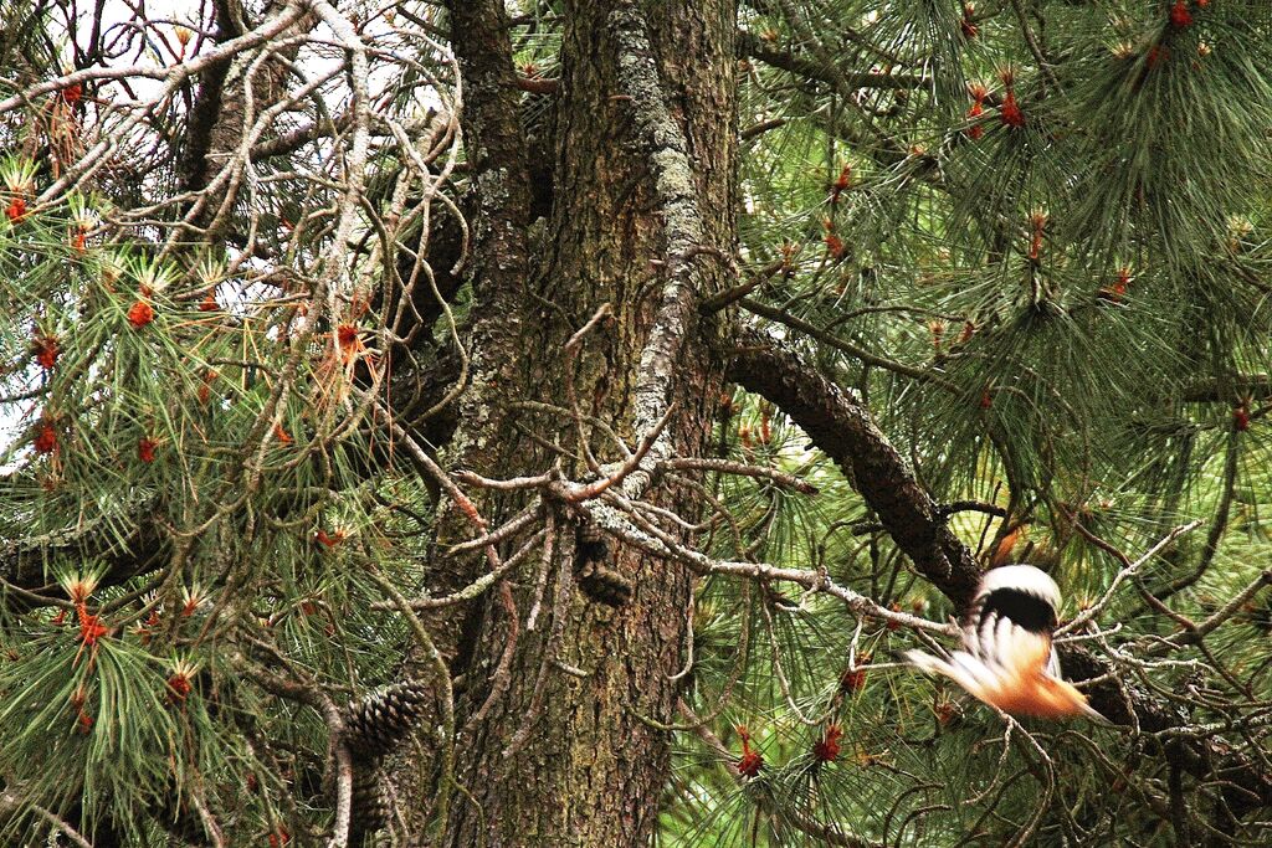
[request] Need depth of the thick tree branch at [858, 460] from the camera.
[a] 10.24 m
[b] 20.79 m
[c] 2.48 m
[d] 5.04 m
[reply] [c] 2.48 m
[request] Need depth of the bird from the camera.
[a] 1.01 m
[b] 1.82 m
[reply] [b] 1.82 m
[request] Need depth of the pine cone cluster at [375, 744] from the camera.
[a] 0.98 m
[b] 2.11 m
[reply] [b] 2.11 m
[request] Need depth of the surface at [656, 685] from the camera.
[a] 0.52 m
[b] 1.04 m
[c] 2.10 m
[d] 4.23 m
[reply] [c] 2.10 m
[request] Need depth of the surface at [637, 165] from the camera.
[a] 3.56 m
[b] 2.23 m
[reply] [b] 2.23 m
